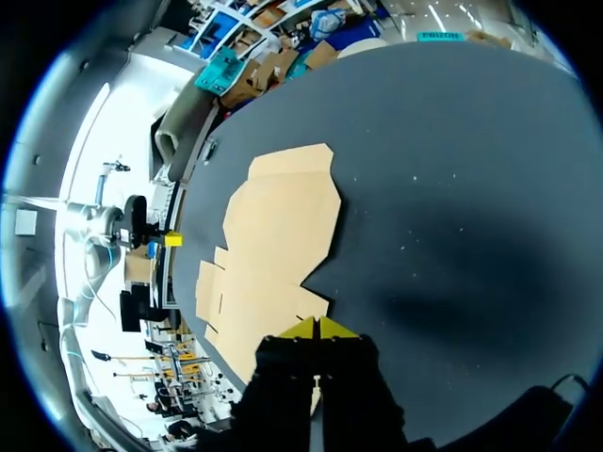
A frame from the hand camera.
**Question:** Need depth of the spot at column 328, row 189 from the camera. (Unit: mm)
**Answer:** around 226 mm

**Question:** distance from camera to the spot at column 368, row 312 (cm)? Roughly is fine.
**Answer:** around 18 cm

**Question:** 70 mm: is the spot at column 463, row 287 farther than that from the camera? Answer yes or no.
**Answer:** yes

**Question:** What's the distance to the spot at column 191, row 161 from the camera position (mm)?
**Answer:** around 1638 mm

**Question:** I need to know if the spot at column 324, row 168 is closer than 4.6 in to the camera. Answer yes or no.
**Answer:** no

